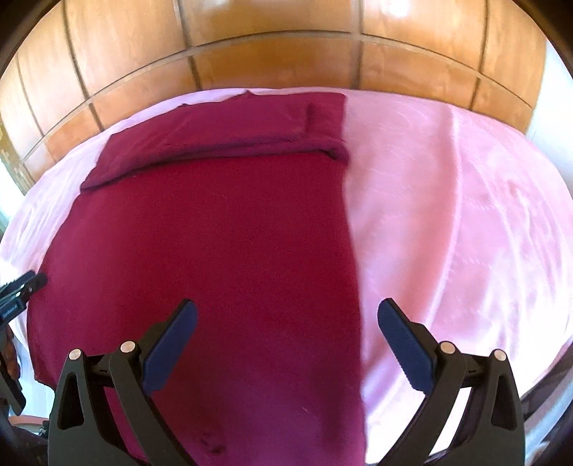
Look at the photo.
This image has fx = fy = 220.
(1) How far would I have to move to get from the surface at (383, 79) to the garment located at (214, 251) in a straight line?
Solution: 54.9 cm.
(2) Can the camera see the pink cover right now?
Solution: Yes.
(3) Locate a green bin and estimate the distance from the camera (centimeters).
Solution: Not in frame.
